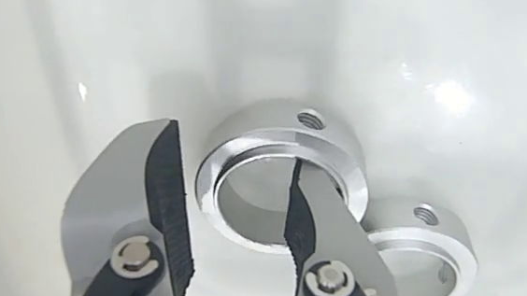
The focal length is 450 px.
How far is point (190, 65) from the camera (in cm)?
11.8
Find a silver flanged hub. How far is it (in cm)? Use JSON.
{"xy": [241, 185], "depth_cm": 14.0}
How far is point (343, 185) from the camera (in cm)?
12.3
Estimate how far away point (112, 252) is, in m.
0.092
